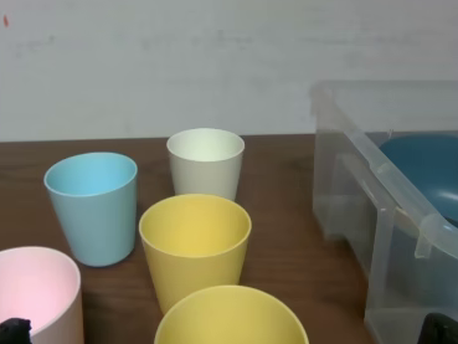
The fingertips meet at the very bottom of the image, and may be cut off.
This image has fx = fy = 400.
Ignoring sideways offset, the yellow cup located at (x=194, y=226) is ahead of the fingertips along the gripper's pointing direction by 0.204 metres.
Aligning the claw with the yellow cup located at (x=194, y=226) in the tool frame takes 0.018 metres left and 0.090 metres down.
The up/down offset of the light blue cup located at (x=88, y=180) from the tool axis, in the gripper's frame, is 0.077 metres down.
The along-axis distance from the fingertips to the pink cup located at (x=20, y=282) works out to 0.136 metres.
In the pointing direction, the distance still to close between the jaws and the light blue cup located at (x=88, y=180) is 0.261 metres.
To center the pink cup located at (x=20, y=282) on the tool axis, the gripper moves 0.126 metres left and 0.093 metres down.
